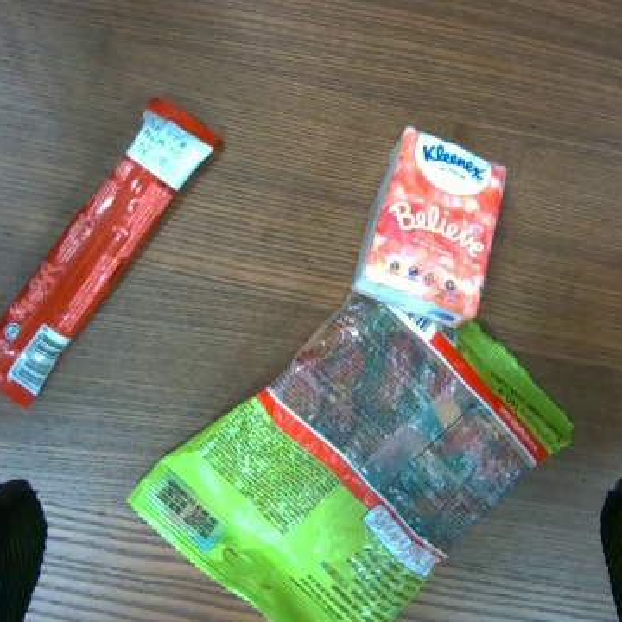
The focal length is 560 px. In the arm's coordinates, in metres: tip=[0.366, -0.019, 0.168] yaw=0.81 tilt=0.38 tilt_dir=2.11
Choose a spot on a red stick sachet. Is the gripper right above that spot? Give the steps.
Red stick sachet: pixel (11, 360)
Spot straight below the gripper: (284, 348)
Error right in the picture ≈ -0.123 m
Error up in the picture ≈ -0.004 m
Picture right, in the arm's axes = (cos(yaw), sin(yaw)) = (cos(0.81), sin(0.81)) = (0.689, 0.724)
Picture up, in the arm's axes = (-sin(yaw), cos(yaw)) = (-0.724, 0.689)
Move = error right · picture right + error up · picture up = -0.123 · (0.689, 0.724) + (-0.004) · (-0.724, 0.689) = (-0.082, -0.092) m
Goal = tip + move = (0.366, -0.019) + (-0.082, -0.092) = (0.284, -0.111) m
Distance to move = √((-0.082)² + (-0.092)²) = 0.123 m
Lined up (within 0.02 m)? 0.123 ≥ 0.02, so no
